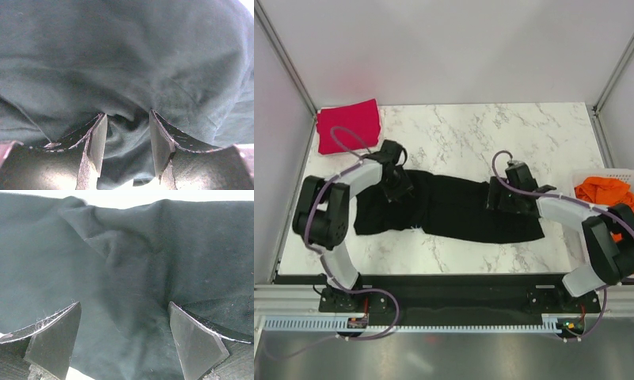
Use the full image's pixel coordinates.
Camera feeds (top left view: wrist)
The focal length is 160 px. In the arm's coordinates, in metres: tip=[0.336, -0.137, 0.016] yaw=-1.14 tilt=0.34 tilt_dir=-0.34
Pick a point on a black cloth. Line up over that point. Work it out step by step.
Black cloth: at (127, 130)
Going straight down, the gripper lands at: (127, 114)
Error right in the image ≈ -0.003 m
Error up in the image ≈ -0.006 m
Image right, in the arm's axes = (cos(yaw), sin(yaw)) = (cos(-1.14), sin(-1.14)) = (0.418, -0.909)
Image up, in the arm's axes = (-sin(yaw), cos(yaw)) = (0.909, 0.418)
Move = error right * image right + error up * image up = -0.003 * (0.418, -0.909) + (-0.006) * (0.909, 0.418) = (-0.007, 0.000) m
New position = tip + move = (0.336, -0.137) + (-0.007, 0.000) = (0.329, -0.137) m
Distance to move = sqrt((-0.007)^2 + 0.000^2) = 0.007 m
Lined up to begin with (within 0.02 m)? 0.007 < 0.02, so yes
